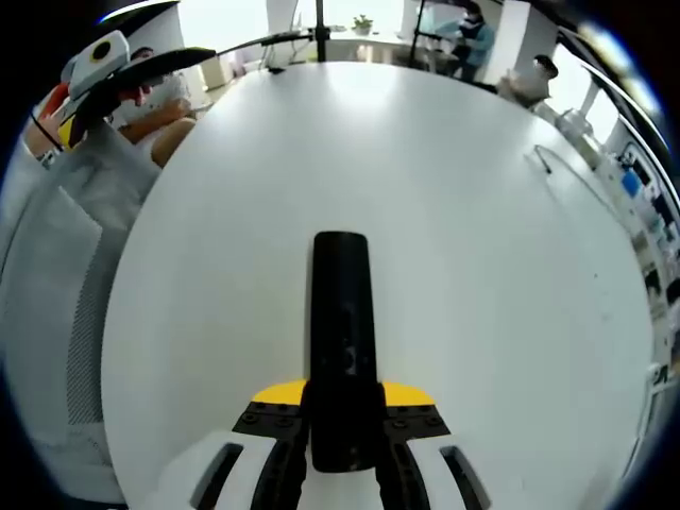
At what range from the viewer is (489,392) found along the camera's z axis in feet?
0.38

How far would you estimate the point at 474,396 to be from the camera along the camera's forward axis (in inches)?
4.56

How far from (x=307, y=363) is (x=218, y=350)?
61mm

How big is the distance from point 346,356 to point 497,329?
0.12 meters

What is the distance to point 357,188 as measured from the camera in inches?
7.28

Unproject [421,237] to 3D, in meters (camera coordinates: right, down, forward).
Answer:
(0.062, -0.029, 0.165)

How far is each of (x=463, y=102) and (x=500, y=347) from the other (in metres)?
0.49

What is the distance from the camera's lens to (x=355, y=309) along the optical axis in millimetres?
123

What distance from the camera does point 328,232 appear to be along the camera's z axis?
150 mm

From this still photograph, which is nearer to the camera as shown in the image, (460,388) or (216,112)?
(460,388)

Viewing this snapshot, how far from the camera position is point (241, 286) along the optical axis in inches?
5.76

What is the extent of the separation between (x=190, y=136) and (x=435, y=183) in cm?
35.7

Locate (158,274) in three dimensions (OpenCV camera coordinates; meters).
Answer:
(-0.159, 0.000, 0.149)

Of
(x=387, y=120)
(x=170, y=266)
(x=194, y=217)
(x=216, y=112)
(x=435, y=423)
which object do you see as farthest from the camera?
(x=216, y=112)

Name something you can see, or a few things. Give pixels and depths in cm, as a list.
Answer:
- white table (478, 276): 15.2 cm
- black remote control (342, 328): 11.8 cm

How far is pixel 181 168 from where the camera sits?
20.9 centimetres

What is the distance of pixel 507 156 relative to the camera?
0.24 m

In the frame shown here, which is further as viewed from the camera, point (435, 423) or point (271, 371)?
point (271, 371)
